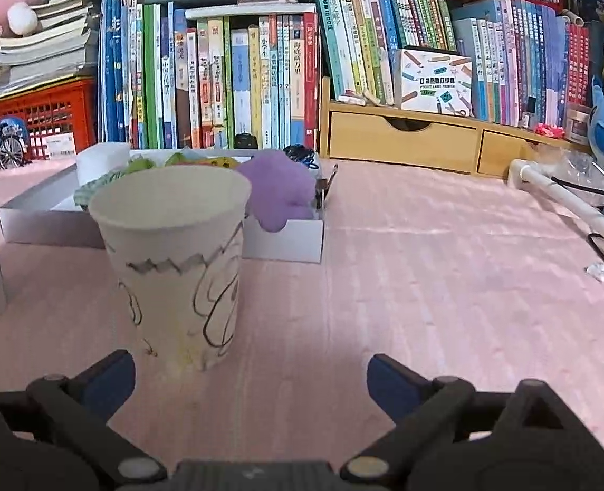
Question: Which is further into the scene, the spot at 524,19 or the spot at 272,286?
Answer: the spot at 524,19

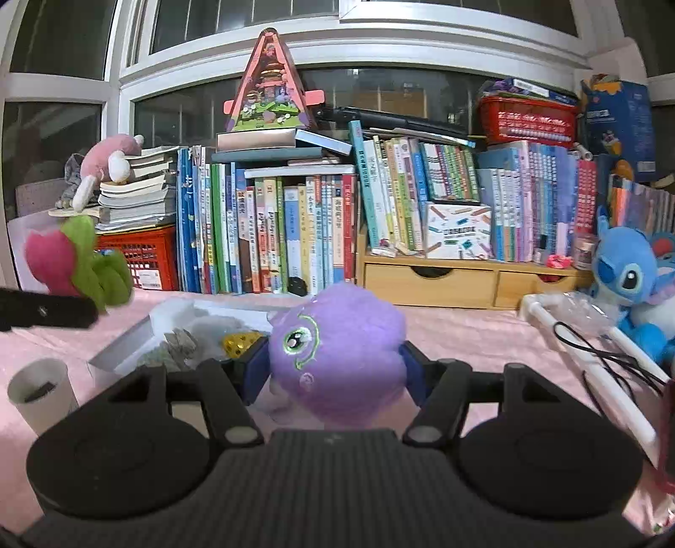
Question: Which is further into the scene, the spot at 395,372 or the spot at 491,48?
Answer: the spot at 491,48

